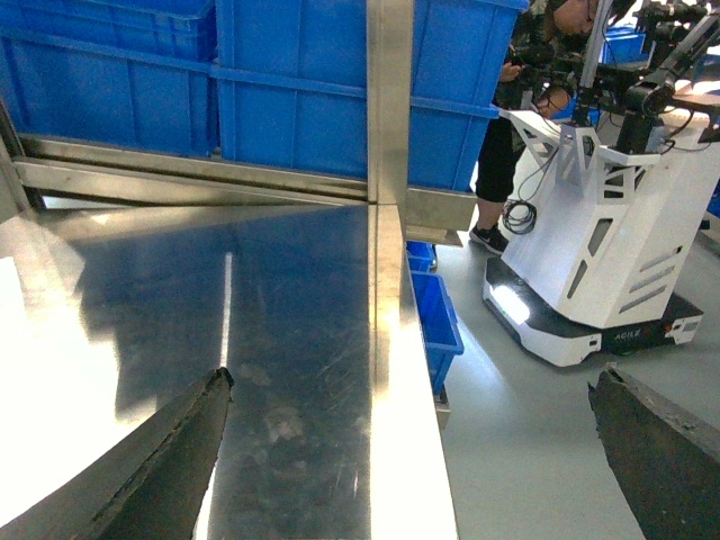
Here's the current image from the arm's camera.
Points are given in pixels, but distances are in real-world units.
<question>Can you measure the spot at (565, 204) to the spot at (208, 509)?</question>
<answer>about 151.1 cm</answer>
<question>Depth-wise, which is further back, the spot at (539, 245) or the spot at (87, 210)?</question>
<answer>the spot at (539, 245)</answer>
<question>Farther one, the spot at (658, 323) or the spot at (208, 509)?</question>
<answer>the spot at (658, 323)</answer>
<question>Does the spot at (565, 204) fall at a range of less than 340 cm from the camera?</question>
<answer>yes</answer>
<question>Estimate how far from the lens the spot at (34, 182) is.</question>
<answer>about 74.0 cm</answer>
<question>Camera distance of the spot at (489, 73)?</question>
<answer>about 72.7 cm</answer>
